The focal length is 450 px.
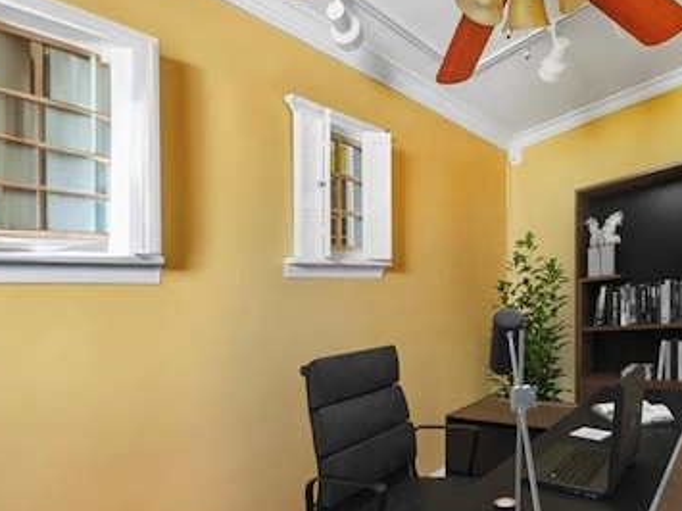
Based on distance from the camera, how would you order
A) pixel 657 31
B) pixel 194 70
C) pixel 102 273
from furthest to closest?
pixel 194 70
pixel 102 273
pixel 657 31

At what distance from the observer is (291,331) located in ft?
7.26

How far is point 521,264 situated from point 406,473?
8.33 ft

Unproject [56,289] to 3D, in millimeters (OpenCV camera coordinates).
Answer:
(-880, 120, 1579)

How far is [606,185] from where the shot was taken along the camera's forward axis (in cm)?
309

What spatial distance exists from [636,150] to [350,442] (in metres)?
3.11

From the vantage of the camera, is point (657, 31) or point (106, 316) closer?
point (657, 31)

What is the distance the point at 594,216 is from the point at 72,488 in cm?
358

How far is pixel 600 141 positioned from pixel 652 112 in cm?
41

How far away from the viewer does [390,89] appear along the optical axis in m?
2.90

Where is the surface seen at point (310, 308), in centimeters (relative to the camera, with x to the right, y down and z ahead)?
(-13, 28, 231)

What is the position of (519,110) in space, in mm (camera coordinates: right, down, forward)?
(1450, -1144, 3541)

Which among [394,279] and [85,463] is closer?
[85,463]

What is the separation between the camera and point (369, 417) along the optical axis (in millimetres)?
1728

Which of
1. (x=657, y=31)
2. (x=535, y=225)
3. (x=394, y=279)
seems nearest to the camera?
(x=657, y=31)

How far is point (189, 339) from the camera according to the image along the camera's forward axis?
1858 mm

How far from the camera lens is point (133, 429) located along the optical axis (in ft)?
5.50

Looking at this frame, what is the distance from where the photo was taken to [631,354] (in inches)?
121

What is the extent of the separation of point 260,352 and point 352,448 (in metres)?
0.66

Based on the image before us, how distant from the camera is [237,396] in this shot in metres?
1.98

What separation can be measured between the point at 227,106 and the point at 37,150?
72 cm

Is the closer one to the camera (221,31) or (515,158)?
(221,31)

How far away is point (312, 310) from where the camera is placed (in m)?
2.32
